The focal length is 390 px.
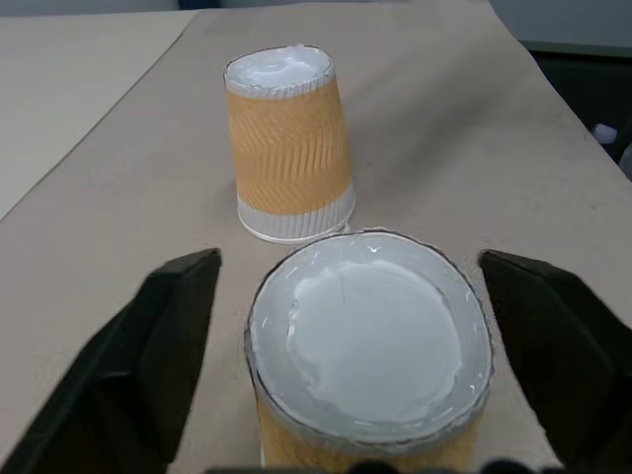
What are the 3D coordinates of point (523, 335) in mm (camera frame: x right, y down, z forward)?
(41, 19, 77)

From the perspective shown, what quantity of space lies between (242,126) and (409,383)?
5.81 inches

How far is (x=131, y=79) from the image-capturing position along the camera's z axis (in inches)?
15.80

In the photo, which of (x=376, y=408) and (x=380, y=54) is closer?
(x=376, y=408)

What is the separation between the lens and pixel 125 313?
67 millimetres

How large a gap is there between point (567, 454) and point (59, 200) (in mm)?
294

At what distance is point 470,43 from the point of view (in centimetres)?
41.2

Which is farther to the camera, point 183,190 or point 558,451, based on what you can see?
point 183,190

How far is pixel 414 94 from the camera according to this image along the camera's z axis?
1.103 ft

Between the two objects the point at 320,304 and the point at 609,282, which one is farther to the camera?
the point at 609,282

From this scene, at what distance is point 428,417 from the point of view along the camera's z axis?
0.231 feet

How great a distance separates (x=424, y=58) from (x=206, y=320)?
38.4 cm

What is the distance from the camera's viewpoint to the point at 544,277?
73 mm

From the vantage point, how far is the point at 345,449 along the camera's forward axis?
64 mm

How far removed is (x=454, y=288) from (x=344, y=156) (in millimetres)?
127

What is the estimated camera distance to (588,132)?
0.279 meters

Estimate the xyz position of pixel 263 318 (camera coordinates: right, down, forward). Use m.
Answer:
(-0.010, 0.016, 0.078)

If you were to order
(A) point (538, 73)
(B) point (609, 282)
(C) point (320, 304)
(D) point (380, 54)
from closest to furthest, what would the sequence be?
(C) point (320, 304) → (B) point (609, 282) → (A) point (538, 73) → (D) point (380, 54)

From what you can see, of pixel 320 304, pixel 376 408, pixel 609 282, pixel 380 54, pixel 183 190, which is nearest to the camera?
pixel 376 408

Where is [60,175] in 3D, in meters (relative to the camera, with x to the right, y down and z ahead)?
(-0.184, -0.047, 0.279)

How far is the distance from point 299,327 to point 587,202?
0.722ft

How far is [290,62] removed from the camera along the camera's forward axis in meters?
0.189

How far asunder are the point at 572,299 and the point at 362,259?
0.143 feet
